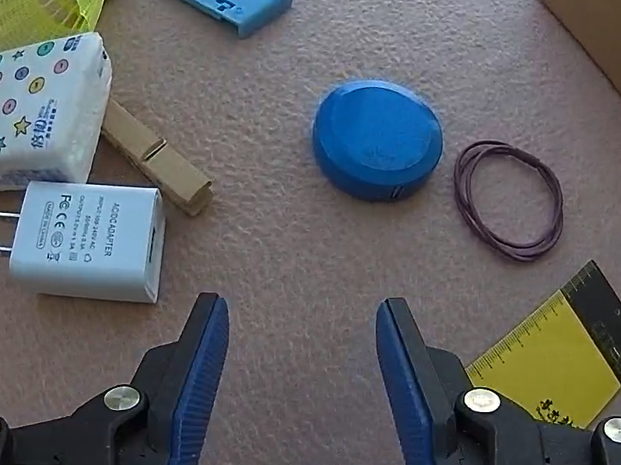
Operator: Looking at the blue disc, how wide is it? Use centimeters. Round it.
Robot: 5 cm
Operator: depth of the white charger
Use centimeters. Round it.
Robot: 14 cm
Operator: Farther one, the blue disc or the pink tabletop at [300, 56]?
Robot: The pink tabletop
